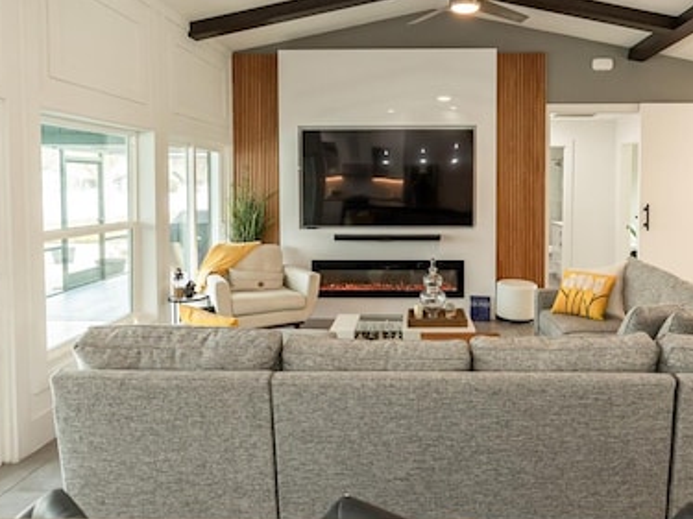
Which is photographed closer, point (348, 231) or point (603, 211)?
point (348, 231)

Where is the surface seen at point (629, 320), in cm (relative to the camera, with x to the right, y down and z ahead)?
(137, 30, 269)

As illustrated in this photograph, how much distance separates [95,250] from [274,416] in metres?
2.64

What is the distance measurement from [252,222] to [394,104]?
1949mm

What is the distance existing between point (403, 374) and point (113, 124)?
10.0ft

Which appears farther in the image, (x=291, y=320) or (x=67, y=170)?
(x=291, y=320)

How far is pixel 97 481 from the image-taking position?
2356mm

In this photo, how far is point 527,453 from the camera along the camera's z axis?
207cm

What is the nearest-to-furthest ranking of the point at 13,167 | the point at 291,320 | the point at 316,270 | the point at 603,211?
1. the point at 13,167
2. the point at 291,320
3. the point at 316,270
4. the point at 603,211

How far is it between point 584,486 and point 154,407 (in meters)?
1.58

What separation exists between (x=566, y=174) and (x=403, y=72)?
3.12 m

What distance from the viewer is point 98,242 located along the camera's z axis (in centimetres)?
434

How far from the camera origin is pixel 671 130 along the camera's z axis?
560cm

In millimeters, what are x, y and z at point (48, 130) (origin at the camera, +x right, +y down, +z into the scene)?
(-1756, -787, 3652)

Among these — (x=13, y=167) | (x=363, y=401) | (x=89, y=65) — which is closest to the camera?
(x=363, y=401)

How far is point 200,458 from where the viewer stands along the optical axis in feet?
7.43

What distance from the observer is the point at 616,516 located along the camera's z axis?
208 centimetres

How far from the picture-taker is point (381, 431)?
83.9 inches

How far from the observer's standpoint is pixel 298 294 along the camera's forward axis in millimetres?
5362

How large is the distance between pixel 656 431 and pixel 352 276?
14.4 feet

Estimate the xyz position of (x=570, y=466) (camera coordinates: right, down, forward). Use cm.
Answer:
(80, 74, 206)

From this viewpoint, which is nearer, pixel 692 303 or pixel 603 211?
pixel 692 303

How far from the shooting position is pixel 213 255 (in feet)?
17.9
